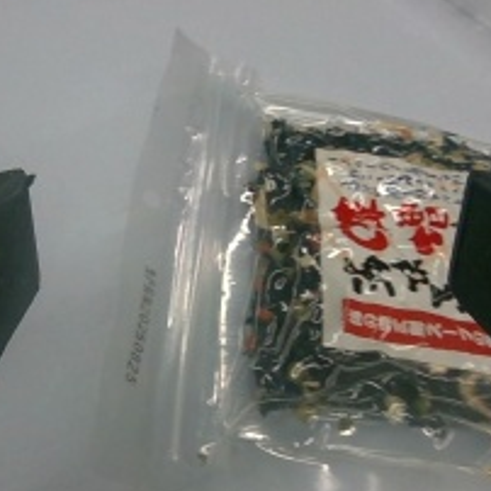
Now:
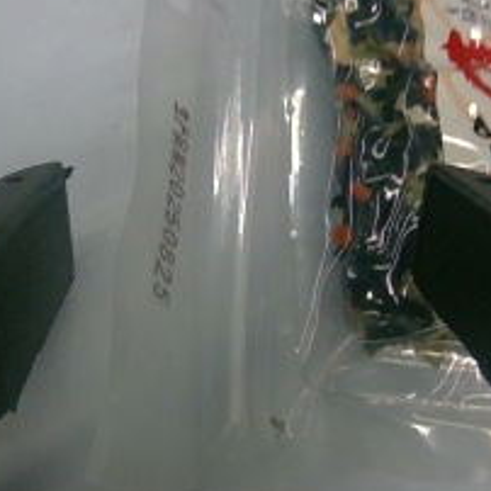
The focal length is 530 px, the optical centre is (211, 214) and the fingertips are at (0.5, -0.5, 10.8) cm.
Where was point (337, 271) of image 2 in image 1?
[245, 365]
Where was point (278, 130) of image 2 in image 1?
[214, 276]
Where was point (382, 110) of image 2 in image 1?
[284, 258]
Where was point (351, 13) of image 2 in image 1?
[270, 192]
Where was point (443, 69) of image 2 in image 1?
[328, 227]
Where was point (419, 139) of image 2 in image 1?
[304, 277]
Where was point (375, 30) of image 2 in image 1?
[285, 203]
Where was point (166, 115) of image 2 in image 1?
[139, 274]
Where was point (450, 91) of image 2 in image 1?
[331, 242]
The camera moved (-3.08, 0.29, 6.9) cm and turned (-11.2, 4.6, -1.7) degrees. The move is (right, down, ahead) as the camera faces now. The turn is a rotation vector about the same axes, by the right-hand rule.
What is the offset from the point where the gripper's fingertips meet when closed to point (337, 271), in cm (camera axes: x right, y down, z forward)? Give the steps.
In image 1: (245, 365)
Lens distortion: small
Corrected for the turn = (245, 365) rotated by (11.2, -4.6, 1.7) degrees = (199, 258)
Disparity in x = 199 - 337 = -138 px
Pixels from centre = 199 - 211 = -12 px
Depth = (focal length · move right - pixels from centre · move ahead) / disparity = (530 · (-3.08) - (-12) · 6.9) / (-138) = (-1632.4 - (-82.8)) / (-138) = -1549.6 / (-138) = 11.2 cm
Right of the camera = (x - centre x) · depth / focal length = (337 - 211) · 11.2 / 530 = 2.7 cm
Down from the camera = (y - centre y) · depth / focal length = (271 - 214) · 11.2 / 530 = 1.2 cm
Offset = (right, down, depth) - fingertips = (2.7, 1.2, 11.2) - (0.5, -0.5, 10.8) = (2.2, 1.7, 0.4) cm
Would closing now pinch that exact spot? maybe
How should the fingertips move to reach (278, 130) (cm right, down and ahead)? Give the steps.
In image 1: (214, 276)
Lens distortion: small
Corrected for the turn = (214, 276) rotated by (11.2, -4.6, 1.7) degrees = (171, 171)
Disparity in x = 171 - 278 = -107 px
Pixels from centre = 171 - 211 = -40 px
Depth = (focal length · move right - pixels from centre · move ahead) / disparity = (530 · (-3.08) - (-40) · 6.9) / (-107) = (-1632.4 - (-276)) / (-107) = -1356.4 / (-107) = 12.7 cm
Right of the camera = (x - centre x) · depth / focal length = (278 - 211) · 12.7 / 530 = 1.6 cm
Down from the camera = (y - centre y) · depth / focal length = (130 - 214) · 12.7 / 530 = -2.0 cm
Offset = (right, down, depth) - fingertips = (1.6, -2.0, 12.7) - (0.5, -0.5, 10.8) = (1.1, -1.5, 1.9) cm
Would closing now pinch that exact spot? no
